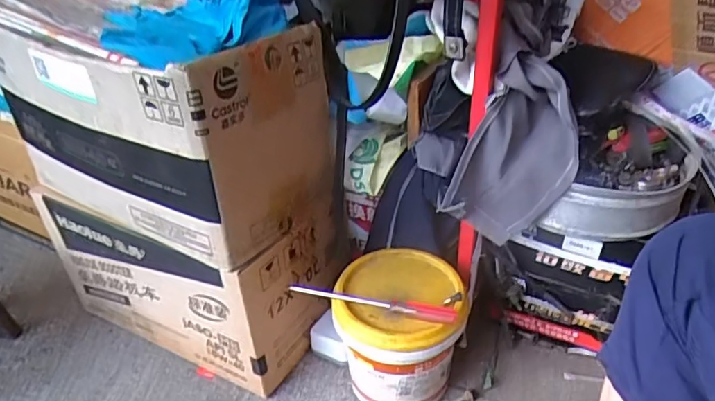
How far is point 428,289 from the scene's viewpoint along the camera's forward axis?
29.44 inches

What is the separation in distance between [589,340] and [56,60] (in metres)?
0.81

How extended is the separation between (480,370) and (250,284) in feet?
1.26

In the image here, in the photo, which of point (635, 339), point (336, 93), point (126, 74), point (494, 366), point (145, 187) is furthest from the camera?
point (494, 366)

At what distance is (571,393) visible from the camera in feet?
2.54

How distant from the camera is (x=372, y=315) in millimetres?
698

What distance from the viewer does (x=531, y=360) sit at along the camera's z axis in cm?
83.6

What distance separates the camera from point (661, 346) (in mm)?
390

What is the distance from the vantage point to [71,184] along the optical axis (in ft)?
2.60

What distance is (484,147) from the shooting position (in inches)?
26.18

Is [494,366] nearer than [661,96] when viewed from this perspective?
No

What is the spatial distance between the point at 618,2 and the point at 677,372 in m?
0.53

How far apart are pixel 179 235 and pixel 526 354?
0.55 m

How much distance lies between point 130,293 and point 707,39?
87.4 cm

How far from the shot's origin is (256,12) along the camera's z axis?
27.96 inches

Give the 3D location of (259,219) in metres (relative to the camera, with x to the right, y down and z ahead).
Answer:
(-0.117, 0.024, 0.677)

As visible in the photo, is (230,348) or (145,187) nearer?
(145,187)

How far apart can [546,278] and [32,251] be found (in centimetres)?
100.1

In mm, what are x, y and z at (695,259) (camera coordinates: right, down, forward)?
(247, 43, 377)

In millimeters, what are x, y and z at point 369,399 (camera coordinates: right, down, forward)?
(18, 280, 754)

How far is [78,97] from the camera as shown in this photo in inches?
26.22

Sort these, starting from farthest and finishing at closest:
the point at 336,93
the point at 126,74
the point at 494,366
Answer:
the point at 494,366 → the point at 336,93 → the point at 126,74

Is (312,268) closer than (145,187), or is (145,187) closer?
(145,187)
